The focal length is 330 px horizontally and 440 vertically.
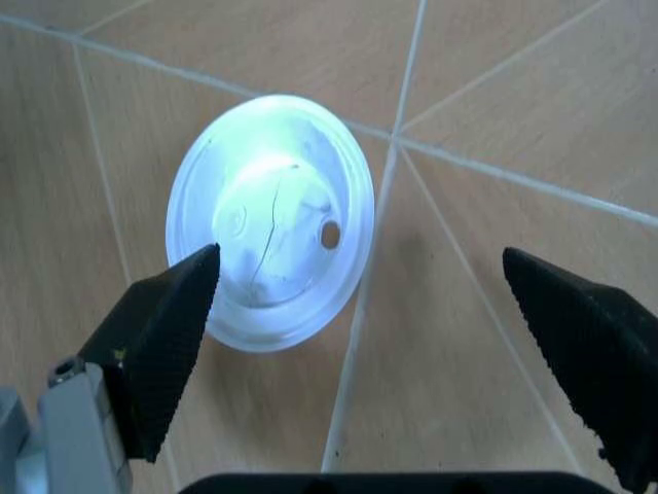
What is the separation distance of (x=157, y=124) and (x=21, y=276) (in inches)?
3.64

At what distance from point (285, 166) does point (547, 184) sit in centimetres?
14.0

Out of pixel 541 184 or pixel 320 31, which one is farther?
pixel 320 31

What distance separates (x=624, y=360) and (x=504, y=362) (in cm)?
8.5

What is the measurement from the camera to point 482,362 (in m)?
0.155

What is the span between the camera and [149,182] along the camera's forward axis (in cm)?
18.6

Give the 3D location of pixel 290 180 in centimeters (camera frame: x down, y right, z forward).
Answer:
(-2.7, -1.9, 17.3)

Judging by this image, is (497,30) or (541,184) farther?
(497,30)

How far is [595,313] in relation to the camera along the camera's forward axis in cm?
8.1

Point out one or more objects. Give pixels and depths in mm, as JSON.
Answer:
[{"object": "disc", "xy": [272, 221], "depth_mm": 170}]

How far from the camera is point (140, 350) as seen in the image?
0.242 feet

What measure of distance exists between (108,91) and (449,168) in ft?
0.680

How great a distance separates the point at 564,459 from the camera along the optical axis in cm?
14.3

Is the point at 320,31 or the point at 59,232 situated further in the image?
the point at 320,31

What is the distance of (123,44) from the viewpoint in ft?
0.703

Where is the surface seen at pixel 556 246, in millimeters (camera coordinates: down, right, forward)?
(-1, 116, 169)

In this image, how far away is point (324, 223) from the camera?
0.169 metres

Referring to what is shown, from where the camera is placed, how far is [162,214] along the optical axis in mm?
181
